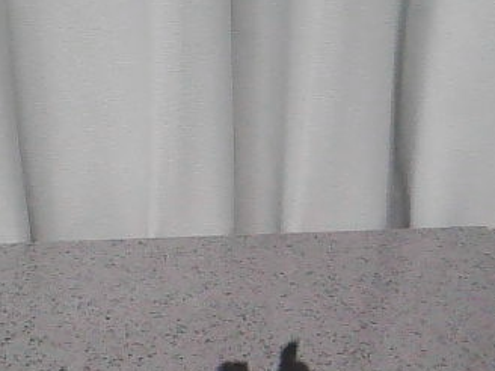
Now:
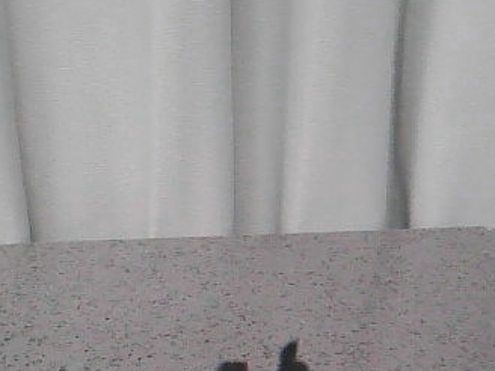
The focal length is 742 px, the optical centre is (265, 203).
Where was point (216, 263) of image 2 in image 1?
[217, 262]
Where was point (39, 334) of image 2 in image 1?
[40, 333]
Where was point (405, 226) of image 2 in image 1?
[405, 226]
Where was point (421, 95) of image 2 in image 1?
[422, 95]
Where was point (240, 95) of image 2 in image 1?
[241, 95]
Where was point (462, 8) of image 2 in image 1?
[463, 7]
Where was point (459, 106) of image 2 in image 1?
[460, 106]
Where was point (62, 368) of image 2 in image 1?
[63, 368]
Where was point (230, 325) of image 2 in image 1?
[230, 324]
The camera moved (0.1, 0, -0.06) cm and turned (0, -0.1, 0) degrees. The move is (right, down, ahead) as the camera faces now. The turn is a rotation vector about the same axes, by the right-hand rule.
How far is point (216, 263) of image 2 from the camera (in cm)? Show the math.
Same point in image 1: (217, 262)
Lens distortion: small
Without the rotation = (217, 262) rotated by (0, 0.1, 0) degrees = (218, 262)
Parallax in x = 218 - 216 = 2 px, too small to triangulate
Estimated depth ≈ 56.1 cm
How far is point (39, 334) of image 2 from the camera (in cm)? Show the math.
Same point in image 1: (40, 333)
Lens distortion: small
Without the rotation = (40, 333) rotated by (0, 0.1, 0) degrees = (41, 333)
Parallax in x = 41 - 39 = 2 px, too small to triangulate
Estimated depth ≈ 46.4 cm
